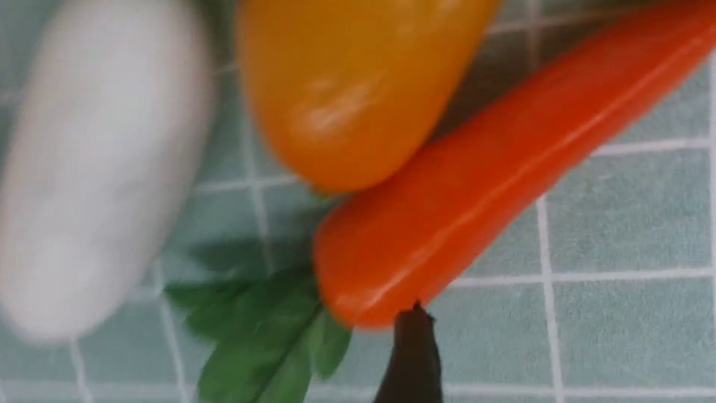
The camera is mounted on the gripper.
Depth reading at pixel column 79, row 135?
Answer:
0.203 m
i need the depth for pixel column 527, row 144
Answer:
0.189 m
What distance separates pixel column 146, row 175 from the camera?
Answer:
0.207 m
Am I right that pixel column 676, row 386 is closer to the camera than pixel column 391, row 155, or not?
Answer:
No
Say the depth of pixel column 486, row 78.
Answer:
0.219 m
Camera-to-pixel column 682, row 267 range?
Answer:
0.216 m
